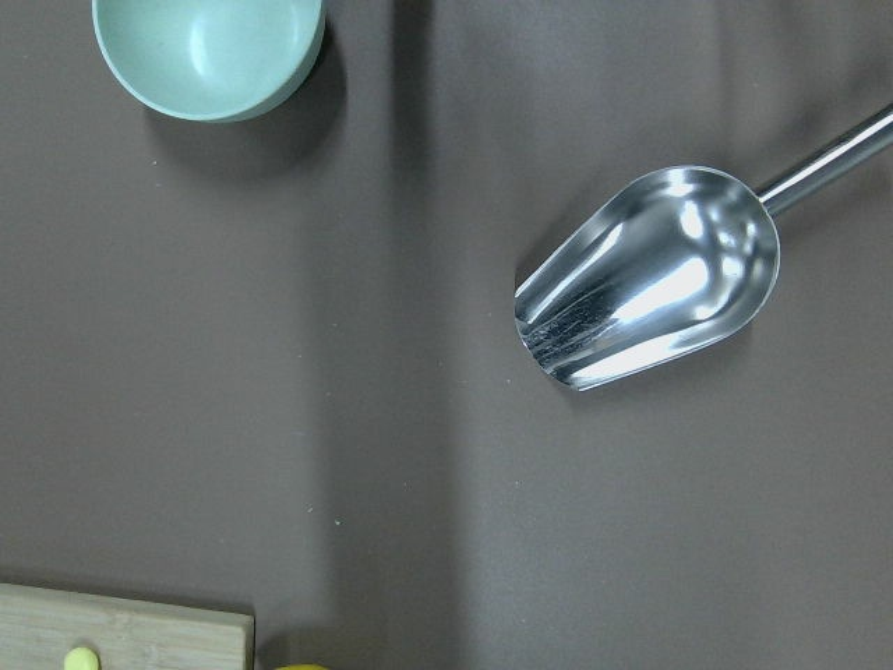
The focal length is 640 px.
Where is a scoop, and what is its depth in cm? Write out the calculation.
Pixel: (667, 271)
Edges: (686, 166), (744, 324)
Size in pixels = √((744 - 686)² + (324 - 166)²) = 168 px
Actual size ≈ 9.1 cm
Distance from the camera = focal length × actual size / size in pixels = 640 × 9.1 / 168 = 34.7 cm
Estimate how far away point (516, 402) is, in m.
0.399
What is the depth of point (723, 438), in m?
0.384
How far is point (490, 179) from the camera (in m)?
0.396
